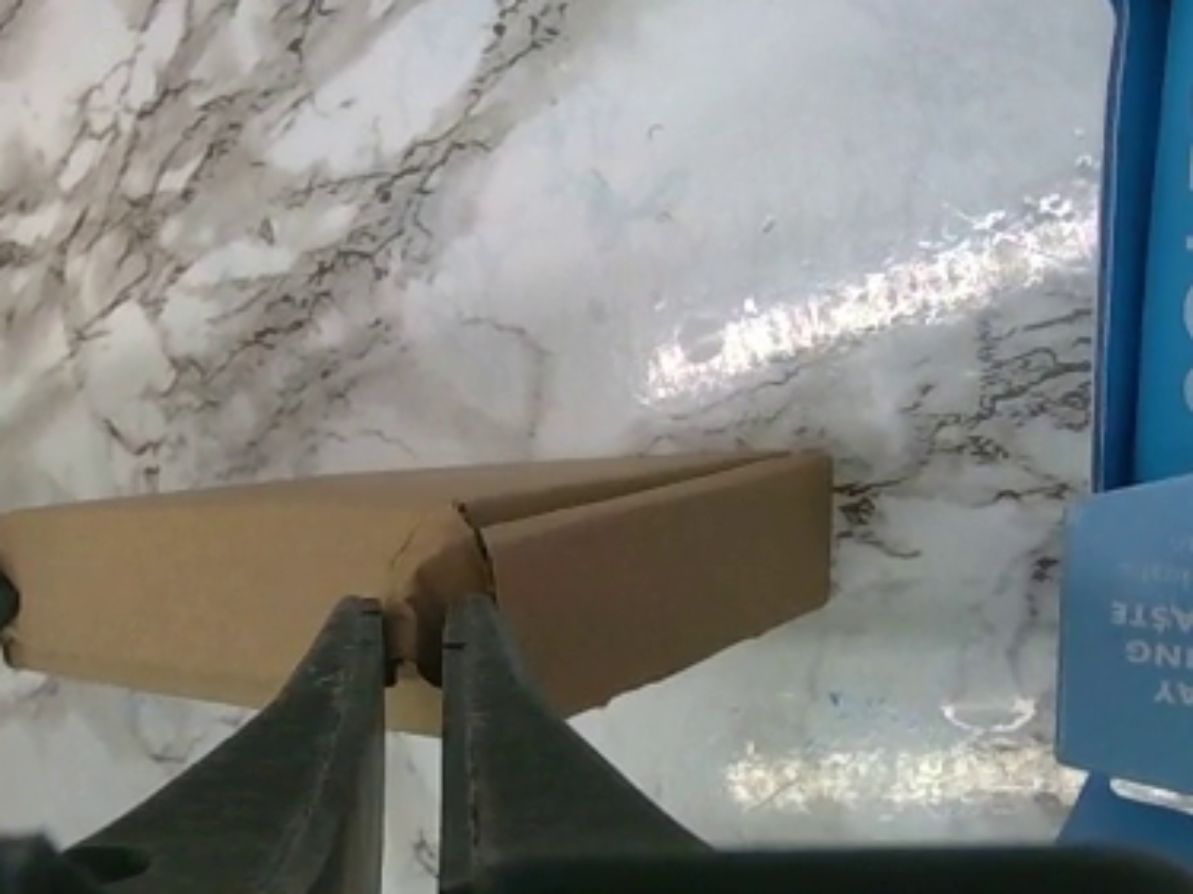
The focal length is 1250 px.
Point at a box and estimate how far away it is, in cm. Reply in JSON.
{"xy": [628, 567], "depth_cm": 16.4}
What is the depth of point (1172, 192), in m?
0.149
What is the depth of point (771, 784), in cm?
22.2
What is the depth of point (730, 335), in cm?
21.5
